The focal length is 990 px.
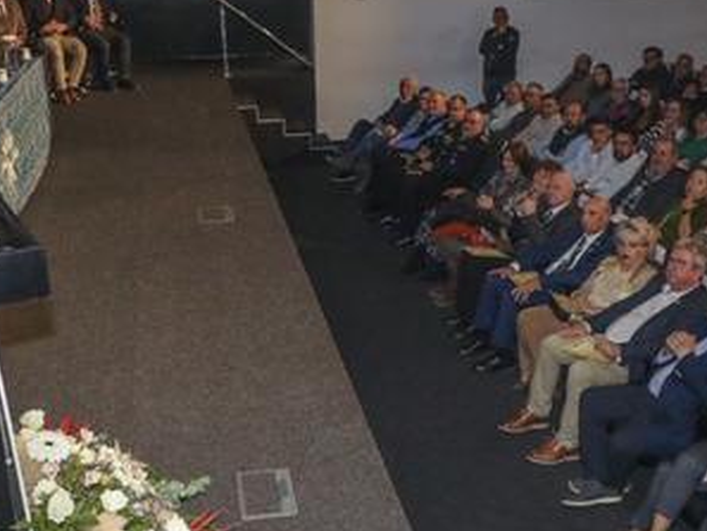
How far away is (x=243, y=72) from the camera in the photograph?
10322mm

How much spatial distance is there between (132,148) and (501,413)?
3455 millimetres

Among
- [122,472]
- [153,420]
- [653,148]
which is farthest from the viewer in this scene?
[653,148]

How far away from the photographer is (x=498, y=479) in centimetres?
454

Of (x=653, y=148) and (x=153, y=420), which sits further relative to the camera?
(x=653, y=148)

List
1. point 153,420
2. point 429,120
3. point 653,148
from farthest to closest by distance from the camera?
1. point 429,120
2. point 653,148
3. point 153,420

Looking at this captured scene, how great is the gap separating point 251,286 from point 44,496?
2708 millimetres

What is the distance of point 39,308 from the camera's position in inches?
176

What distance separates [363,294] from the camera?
6.69 metres

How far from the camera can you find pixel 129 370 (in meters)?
3.98

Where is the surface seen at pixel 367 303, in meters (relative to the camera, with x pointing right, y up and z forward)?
(0.09, -0.25, 6.53)

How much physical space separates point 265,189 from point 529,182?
1.77 m

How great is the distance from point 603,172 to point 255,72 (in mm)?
4538

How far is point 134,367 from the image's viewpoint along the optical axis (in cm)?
400

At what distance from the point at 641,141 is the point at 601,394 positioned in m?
3.40

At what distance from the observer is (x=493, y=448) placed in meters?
4.80

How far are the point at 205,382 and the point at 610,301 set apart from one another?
215cm

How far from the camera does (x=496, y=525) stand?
4218 mm

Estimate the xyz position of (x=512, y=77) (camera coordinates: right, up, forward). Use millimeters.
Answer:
(1764, 2101, 11007)

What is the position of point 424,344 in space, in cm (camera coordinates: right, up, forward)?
(42, -47, 593)

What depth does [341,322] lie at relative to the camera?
6.26 metres

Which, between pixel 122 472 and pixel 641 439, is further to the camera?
pixel 641 439
